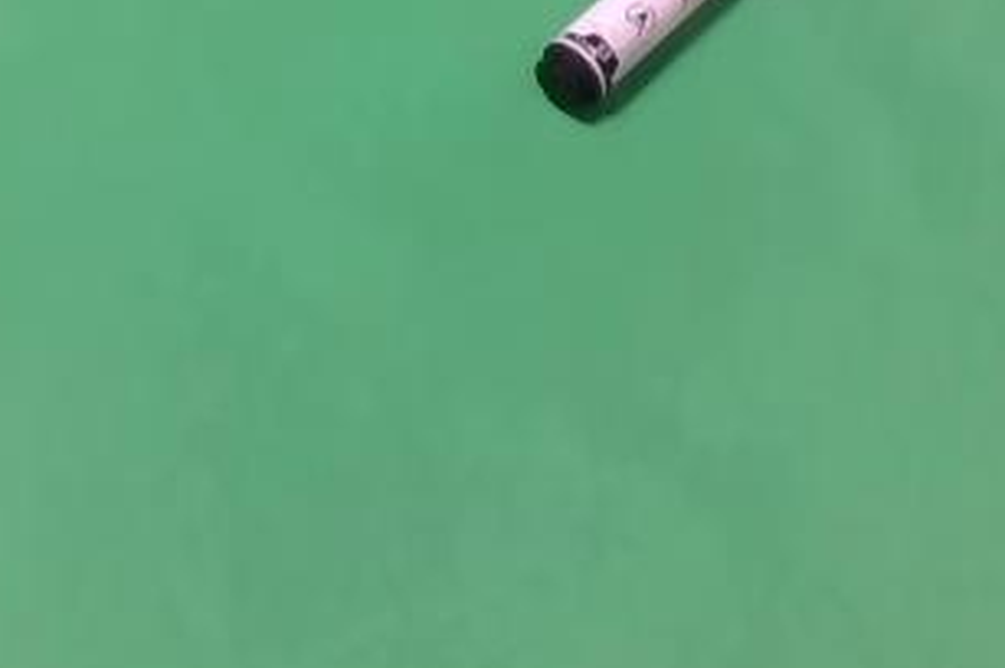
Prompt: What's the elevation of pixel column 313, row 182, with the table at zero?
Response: approximately 0.0 inches

